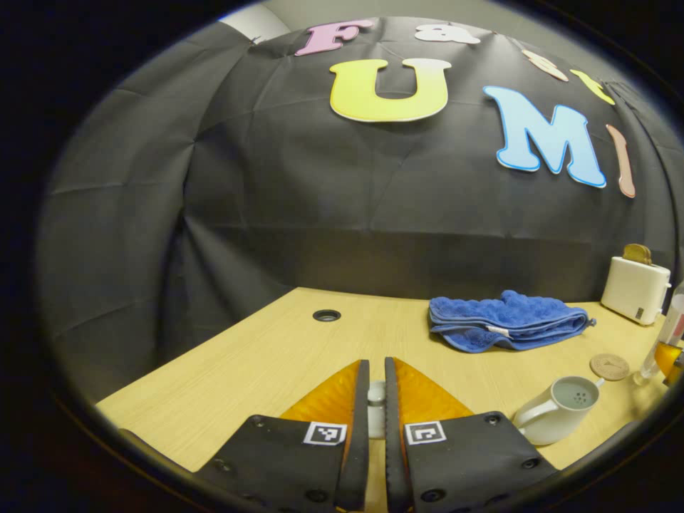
the surface at (286, 420) z distance from camera - 6.2cm
the surface at (366, 228) depth (from camera) - 52.5cm
straight-line distance the surface at (402, 287) to the surface at (268, 333) - 34.1cm
measured depth of the surface at (402, 287) - 54.2cm
depth of the surface at (312, 273) - 60.5cm
depth of the surface at (286, 315) - 43.0cm
the surface at (250, 257) vs the surface at (268, 333) nearer - the surface at (268, 333)
